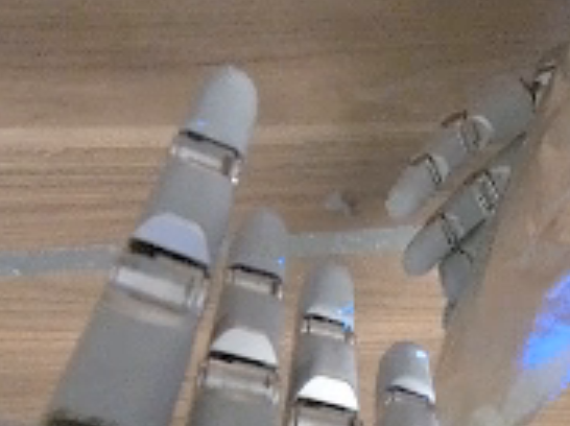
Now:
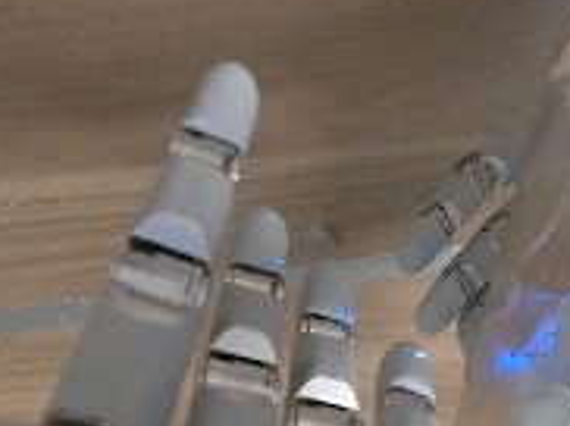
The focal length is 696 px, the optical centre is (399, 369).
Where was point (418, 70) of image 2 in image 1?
[441, 54]
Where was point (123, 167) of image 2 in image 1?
[156, 124]
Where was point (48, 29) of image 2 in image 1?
out of view
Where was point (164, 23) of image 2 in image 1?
out of view
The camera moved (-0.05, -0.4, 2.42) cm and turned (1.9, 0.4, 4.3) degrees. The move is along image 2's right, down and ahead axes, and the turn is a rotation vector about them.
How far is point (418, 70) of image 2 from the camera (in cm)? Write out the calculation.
Same point in image 1: (441, 54)
Lens distortion: small, but non-square pixels can throw off triangulation
Depth by eye ≈ 36.1 cm
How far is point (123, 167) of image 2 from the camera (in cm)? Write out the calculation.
Same point in image 1: (156, 124)
Lens distortion: small, but non-square pixels can throw off triangulation
Depth by eye ≈ 36.5 cm
